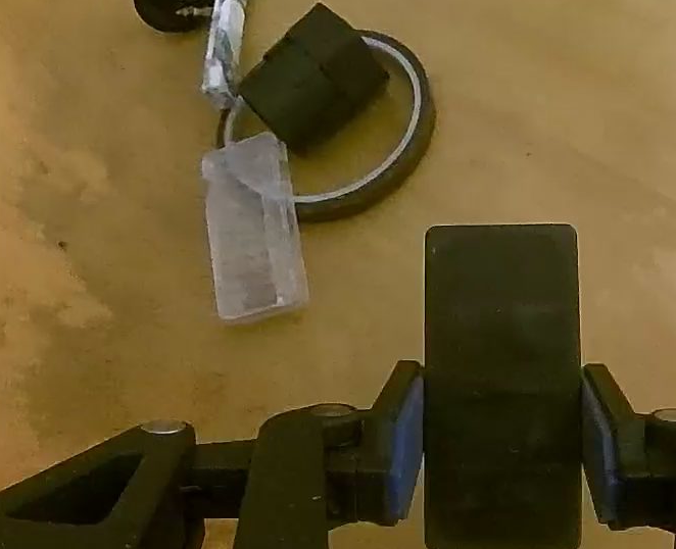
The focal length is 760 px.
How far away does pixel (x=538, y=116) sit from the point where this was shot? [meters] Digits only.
0.28
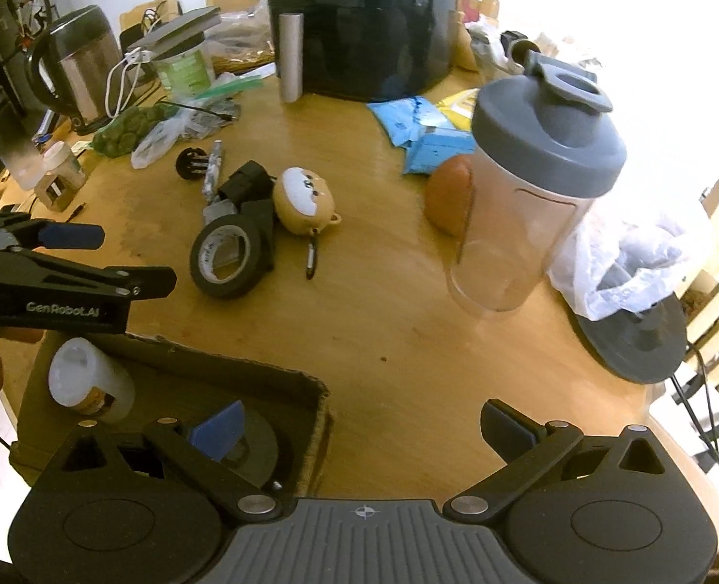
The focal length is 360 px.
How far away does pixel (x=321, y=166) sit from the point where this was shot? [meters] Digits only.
0.40
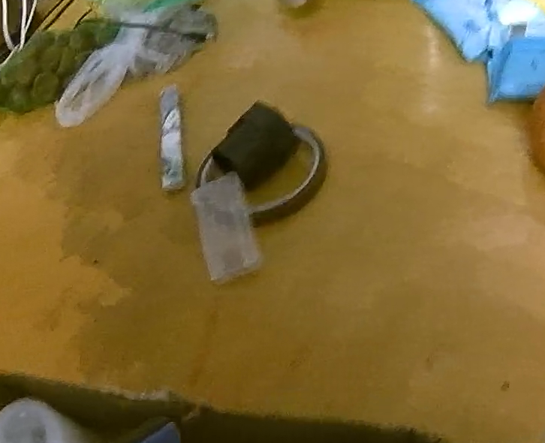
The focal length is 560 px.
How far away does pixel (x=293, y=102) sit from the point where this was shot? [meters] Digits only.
0.43
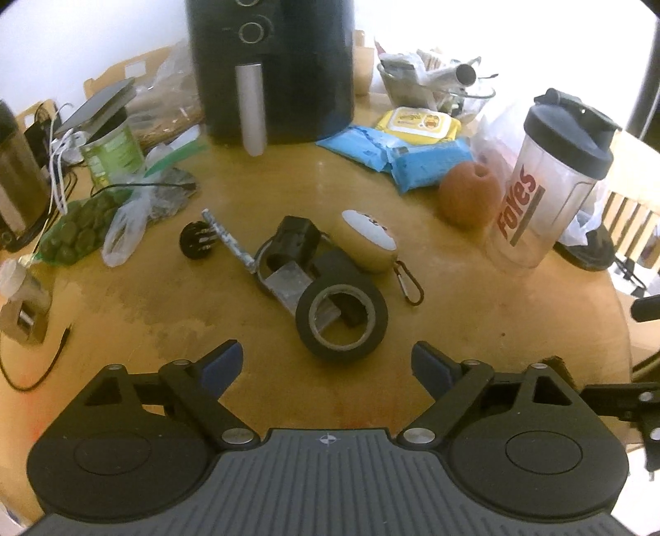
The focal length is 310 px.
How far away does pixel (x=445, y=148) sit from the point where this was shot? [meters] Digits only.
0.37
